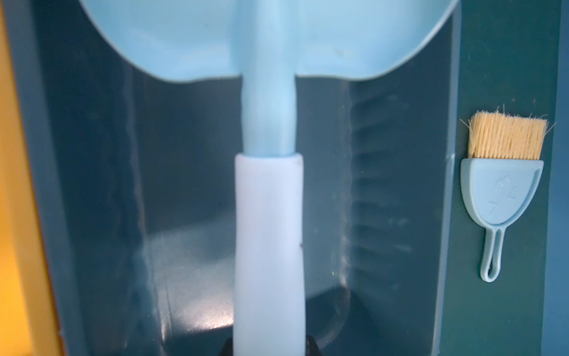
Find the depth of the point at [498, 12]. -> 0.234 metres.
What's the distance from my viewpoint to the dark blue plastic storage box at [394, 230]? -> 0.146 metres.
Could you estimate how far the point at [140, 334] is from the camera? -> 0.122 metres.
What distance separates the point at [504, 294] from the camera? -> 0.284 metres.
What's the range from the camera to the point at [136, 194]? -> 0.119 metres.
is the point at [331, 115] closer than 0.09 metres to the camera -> No.
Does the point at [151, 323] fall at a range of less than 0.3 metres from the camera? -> Yes.
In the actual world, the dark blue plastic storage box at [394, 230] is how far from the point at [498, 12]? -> 0.219 metres.
